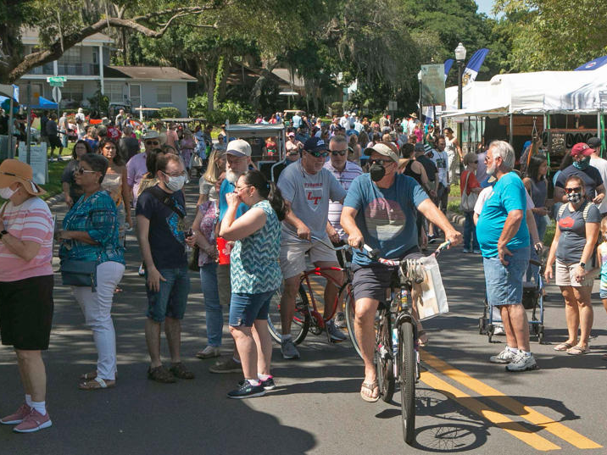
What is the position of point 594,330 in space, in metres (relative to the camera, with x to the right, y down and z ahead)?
(2.98, 1.05, 8.79)

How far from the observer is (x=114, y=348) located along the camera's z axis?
6664mm

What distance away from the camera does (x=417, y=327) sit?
592 centimetres

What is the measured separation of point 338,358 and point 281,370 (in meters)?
0.62

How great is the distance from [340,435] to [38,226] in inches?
93.4

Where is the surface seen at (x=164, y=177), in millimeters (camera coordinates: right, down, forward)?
(-1076, -388, 6677)

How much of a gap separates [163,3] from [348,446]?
27.1 meters

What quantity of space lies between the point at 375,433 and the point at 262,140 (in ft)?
55.3

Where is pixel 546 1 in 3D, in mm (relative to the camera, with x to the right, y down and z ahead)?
(8137, -7584, 28757)

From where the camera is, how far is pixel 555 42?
101ft

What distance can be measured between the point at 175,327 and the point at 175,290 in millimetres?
315

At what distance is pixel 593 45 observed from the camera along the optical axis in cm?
2979

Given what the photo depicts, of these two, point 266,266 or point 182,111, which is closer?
point 266,266

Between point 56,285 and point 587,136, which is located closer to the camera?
point 56,285

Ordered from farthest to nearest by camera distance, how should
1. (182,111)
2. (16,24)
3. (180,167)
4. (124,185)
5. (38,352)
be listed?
(182,111), (16,24), (124,185), (180,167), (38,352)

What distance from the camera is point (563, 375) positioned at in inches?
276

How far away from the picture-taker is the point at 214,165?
788 centimetres

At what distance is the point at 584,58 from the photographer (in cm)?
3143

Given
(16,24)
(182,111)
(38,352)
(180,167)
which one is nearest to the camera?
(38,352)

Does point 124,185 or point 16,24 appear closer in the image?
point 124,185

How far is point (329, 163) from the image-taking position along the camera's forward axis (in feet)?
34.9

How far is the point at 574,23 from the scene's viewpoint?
94.3 feet

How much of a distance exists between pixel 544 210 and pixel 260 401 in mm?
5879
